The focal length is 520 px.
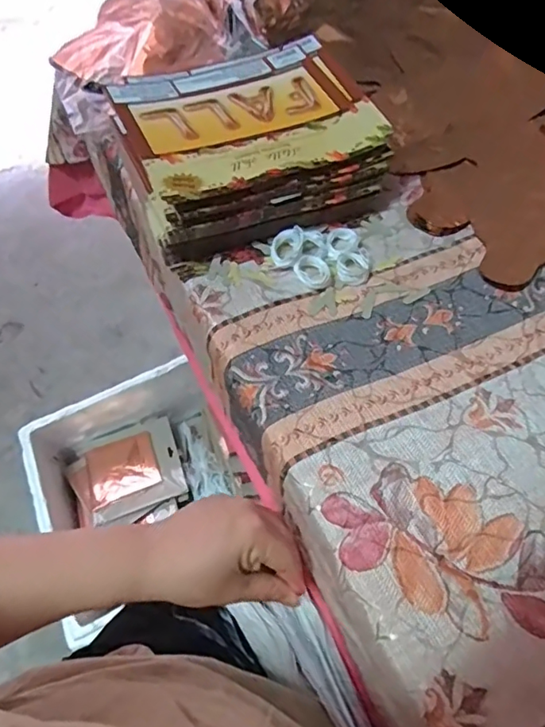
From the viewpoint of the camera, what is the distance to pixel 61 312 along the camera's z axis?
1359 mm

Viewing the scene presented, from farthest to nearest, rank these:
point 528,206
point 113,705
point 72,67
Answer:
point 72,67 > point 528,206 > point 113,705

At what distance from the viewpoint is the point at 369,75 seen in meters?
0.544

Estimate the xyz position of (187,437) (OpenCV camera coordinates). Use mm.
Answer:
(-166, 144, 1018)

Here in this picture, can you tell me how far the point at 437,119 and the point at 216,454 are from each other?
64.8 centimetres

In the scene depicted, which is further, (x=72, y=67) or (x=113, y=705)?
(x=72, y=67)

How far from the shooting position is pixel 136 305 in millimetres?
1315

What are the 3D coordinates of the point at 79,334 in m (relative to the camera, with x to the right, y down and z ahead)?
(-0.487, -0.073, 1.325)

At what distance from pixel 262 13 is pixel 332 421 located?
47.7 centimetres

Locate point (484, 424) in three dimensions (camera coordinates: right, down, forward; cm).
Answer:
(14.9, 4.3, 36.9)

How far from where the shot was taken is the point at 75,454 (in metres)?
0.987

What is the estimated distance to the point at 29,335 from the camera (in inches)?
52.71

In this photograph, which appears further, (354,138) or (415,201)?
(415,201)

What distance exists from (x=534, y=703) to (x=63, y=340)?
4.135 ft

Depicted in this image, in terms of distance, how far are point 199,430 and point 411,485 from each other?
76.8cm

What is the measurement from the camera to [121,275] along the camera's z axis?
1361mm

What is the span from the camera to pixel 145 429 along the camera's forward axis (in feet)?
3.316

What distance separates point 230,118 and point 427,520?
0.359m

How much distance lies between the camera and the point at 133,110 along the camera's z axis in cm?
44.5

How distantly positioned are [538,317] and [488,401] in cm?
9.4

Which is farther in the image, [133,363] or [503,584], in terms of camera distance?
[133,363]

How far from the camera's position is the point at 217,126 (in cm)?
44.6

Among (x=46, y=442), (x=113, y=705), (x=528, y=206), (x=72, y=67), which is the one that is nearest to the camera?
(x=113, y=705)
